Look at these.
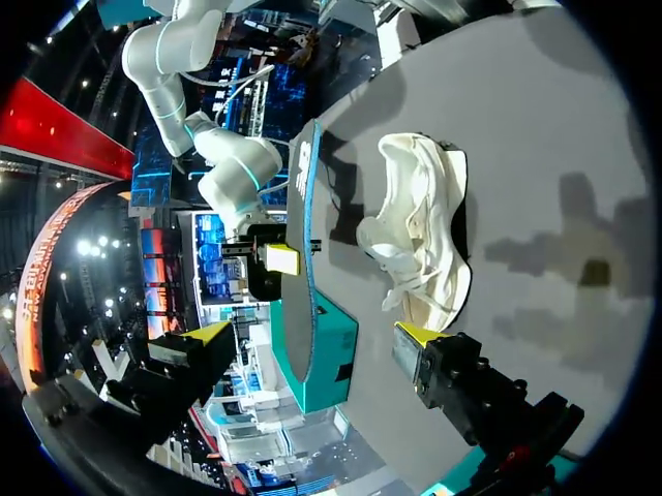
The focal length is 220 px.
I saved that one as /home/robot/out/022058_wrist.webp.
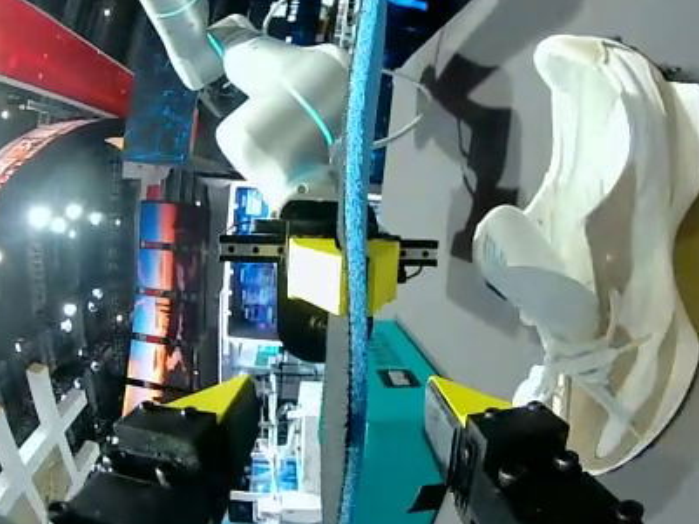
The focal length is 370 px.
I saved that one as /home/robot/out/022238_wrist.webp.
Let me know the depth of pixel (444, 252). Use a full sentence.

Along the camera's viewing axis, pixel (444, 252) is 57 centimetres out.

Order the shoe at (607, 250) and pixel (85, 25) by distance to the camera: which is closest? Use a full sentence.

Looking at the shoe at (607, 250) and pixel (85, 25), what sits nearer the lens is the shoe at (607, 250).

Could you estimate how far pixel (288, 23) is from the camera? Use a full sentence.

The range from the camera to pixel (288, 23) is 202 centimetres.

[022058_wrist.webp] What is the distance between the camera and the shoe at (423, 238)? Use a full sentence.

In camera coordinates, the shoe at (423, 238) has a depth of 22 centimetres.

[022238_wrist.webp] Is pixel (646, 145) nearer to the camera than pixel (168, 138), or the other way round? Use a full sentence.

In the comparison between pixel (168, 138) and pixel (646, 145), the closer to the camera is pixel (646, 145).

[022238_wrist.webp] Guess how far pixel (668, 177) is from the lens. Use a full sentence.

The range from the camera to pixel (668, 177) is 14 centimetres.

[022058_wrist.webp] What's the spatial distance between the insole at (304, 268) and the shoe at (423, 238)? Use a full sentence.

The 3D distance between the insole at (304, 268) and the shoe at (423, 238) comes to 13 centimetres.

